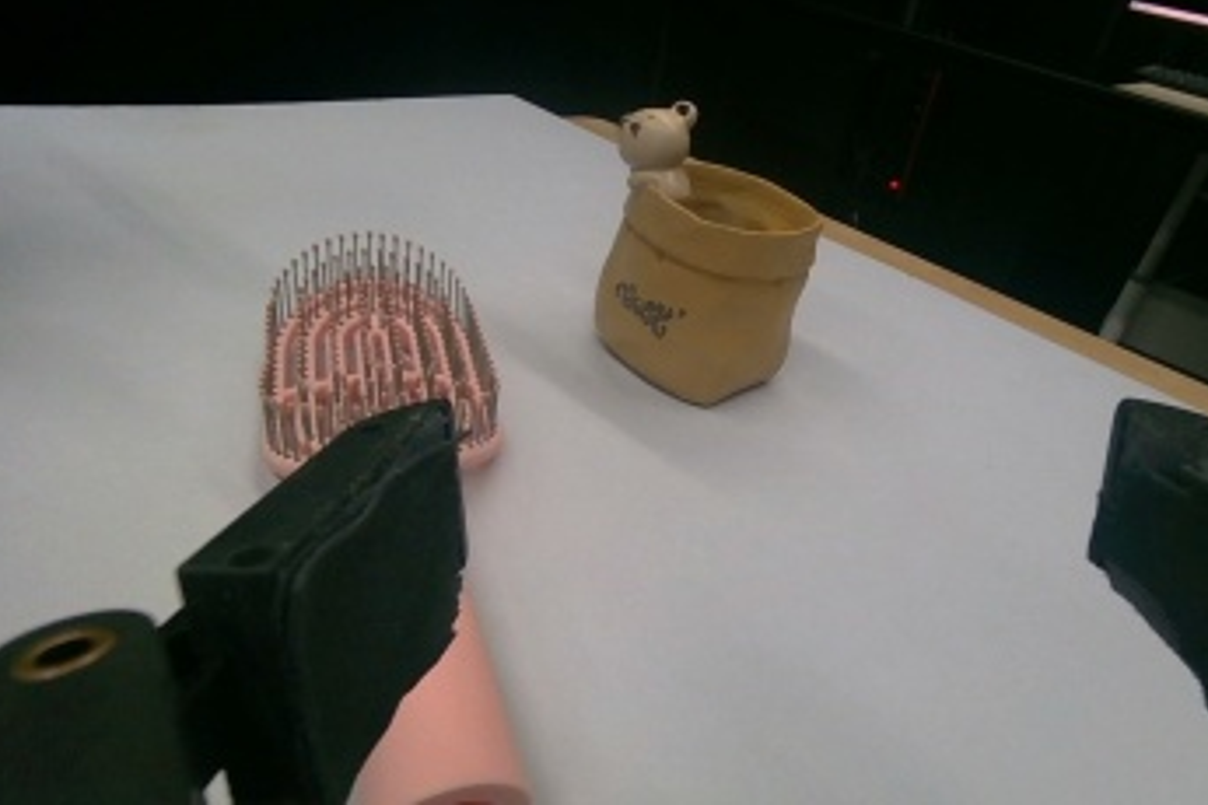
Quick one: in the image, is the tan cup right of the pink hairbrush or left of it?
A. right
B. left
A.
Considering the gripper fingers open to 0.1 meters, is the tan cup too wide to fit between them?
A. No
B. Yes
A.
